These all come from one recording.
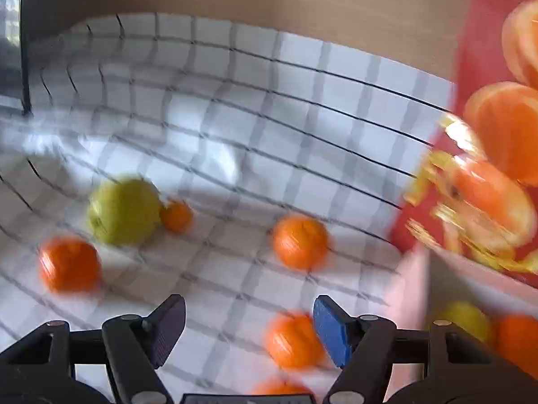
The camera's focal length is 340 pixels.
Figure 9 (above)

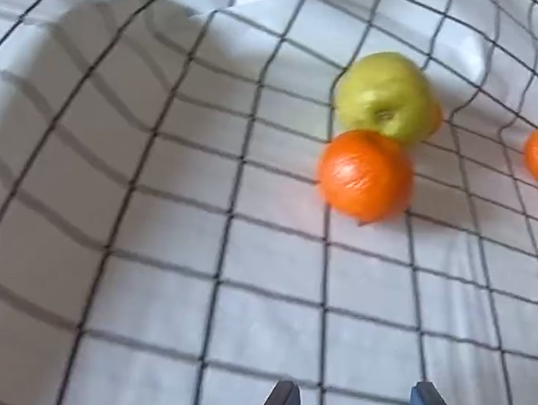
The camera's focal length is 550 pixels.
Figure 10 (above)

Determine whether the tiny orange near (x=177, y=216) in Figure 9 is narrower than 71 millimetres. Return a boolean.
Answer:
true
